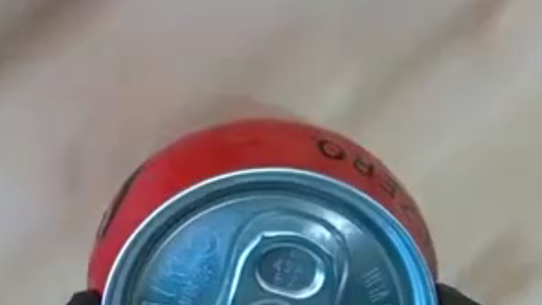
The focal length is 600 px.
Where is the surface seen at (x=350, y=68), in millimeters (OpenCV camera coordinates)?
(28, -30, 227)

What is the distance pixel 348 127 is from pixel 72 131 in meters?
0.102

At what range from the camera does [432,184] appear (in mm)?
248

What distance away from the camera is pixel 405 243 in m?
0.094

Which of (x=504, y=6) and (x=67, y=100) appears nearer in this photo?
(x=67, y=100)

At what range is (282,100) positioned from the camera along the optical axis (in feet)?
0.729

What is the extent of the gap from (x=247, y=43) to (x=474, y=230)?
0.126m

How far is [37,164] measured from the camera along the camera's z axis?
7.93 inches

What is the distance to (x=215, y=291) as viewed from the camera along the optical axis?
3.63 inches

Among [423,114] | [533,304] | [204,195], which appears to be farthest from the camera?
[533,304]

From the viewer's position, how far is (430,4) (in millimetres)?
232

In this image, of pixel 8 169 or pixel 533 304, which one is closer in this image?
pixel 8 169

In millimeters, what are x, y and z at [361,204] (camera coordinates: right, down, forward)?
(13, 8, 92)

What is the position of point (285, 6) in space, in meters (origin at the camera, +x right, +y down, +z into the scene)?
(0.004, -0.050, 0.216)

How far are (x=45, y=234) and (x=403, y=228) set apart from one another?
0.505 ft

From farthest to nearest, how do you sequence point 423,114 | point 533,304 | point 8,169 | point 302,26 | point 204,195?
point 533,304, point 423,114, point 302,26, point 8,169, point 204,195

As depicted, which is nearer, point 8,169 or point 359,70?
point 8,169

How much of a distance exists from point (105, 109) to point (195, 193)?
12.6 centimetres

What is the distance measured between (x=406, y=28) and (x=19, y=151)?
146 mm

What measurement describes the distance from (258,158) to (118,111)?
12.5 centimetres

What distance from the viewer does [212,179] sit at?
0.294 ft

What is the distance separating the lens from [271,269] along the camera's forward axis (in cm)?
9.2

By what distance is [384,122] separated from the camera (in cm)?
23.6
